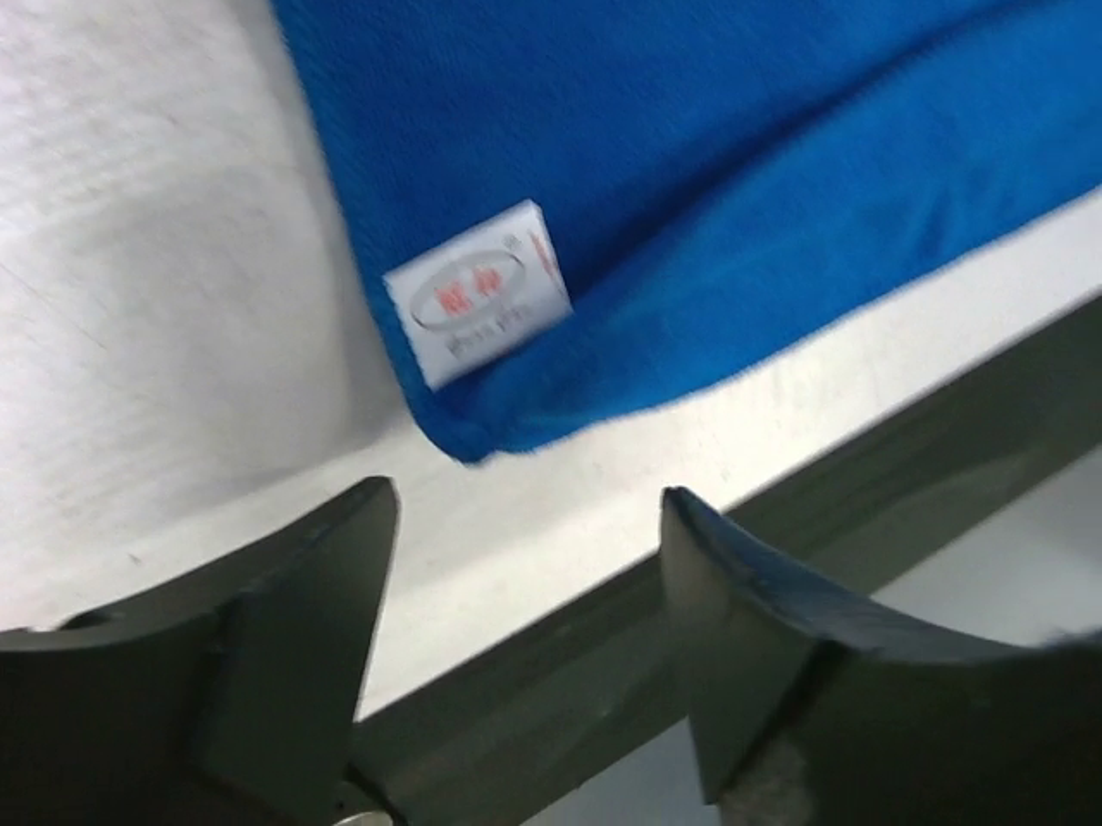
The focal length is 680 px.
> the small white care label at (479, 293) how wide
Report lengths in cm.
3.7 centimeters
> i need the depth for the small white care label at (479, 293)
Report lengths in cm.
15.1 centimeters
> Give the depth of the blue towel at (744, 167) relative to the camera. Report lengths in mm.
163 millimeters
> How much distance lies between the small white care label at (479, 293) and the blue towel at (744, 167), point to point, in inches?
2.8 inches
